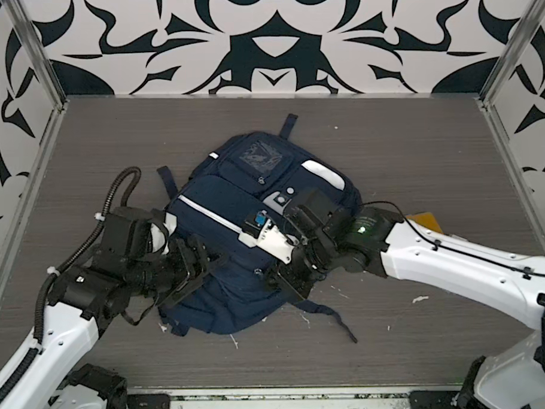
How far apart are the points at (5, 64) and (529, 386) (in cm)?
113.8
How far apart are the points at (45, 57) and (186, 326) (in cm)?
77.2
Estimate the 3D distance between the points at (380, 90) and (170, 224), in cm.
77.5
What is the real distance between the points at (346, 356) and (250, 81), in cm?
72.6
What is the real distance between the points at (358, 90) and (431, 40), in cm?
23.4
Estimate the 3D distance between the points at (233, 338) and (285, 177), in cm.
34.2
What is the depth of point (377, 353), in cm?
82.8
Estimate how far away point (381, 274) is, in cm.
58.7
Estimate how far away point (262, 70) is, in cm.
123.0
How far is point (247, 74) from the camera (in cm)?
124.0
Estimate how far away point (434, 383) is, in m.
0.792
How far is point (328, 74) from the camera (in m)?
1.246
